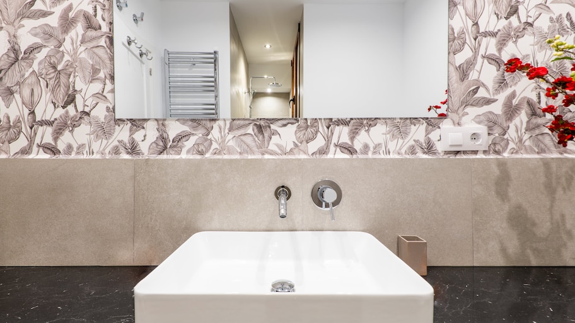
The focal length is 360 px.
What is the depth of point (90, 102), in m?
1.18
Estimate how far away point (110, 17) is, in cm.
118.3
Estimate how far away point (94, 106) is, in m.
1.18
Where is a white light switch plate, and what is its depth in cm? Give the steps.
Location: (464, 138)
Edge pixels: (441, 138), (488, 138)
Size in the image = 488 - 441 = 47 px
Actual size ≈ 15.3 cm
Distance from the camera = focal length * actual size / size in the image = 360 * 15.3 / 47 = 117.2 cm
